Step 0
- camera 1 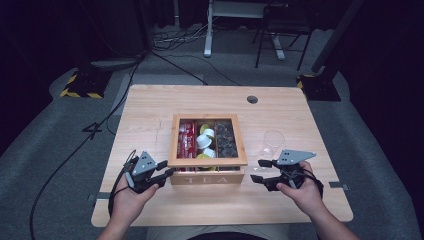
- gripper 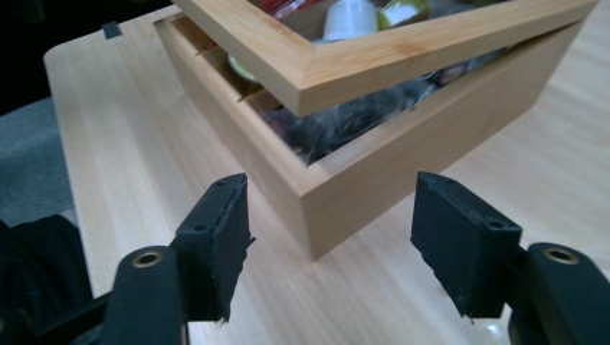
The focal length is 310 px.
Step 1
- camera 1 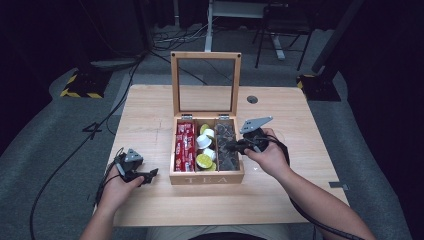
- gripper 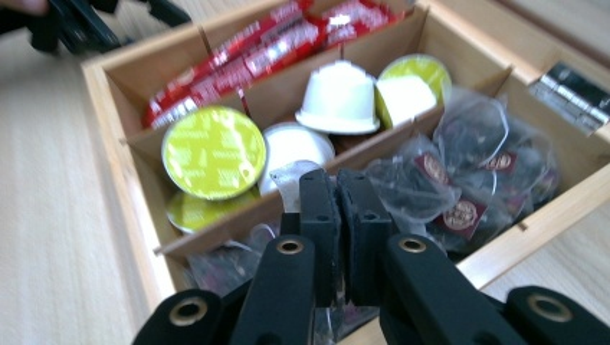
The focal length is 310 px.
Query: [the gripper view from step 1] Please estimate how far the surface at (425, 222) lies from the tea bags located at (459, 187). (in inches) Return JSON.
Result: {"result_in": 0.9}
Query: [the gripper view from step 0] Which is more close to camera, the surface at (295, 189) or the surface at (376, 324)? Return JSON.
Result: {"result": "surface at (295, 189)"}
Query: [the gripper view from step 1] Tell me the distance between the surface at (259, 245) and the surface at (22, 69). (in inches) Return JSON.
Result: {"result_in": 13.7}
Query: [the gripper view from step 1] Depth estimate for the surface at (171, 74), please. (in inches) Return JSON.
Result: {"result_in": 8.8}
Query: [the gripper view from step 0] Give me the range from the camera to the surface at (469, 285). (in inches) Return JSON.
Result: {"result_in": 2.9}
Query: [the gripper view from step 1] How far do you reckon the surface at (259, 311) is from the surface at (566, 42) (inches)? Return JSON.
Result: {"result_in": 8.2}
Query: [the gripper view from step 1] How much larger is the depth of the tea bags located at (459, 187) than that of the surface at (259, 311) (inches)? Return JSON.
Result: {"result_in": 3.8}
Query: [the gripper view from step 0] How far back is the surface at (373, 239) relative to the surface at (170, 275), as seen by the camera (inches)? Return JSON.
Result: {"result_in": 5.6}
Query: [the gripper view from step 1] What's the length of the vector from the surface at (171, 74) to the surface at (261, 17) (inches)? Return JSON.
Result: {"result_in": 3.0}
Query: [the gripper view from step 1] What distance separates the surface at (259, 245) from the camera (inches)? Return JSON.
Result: {"result_in": 6.0}
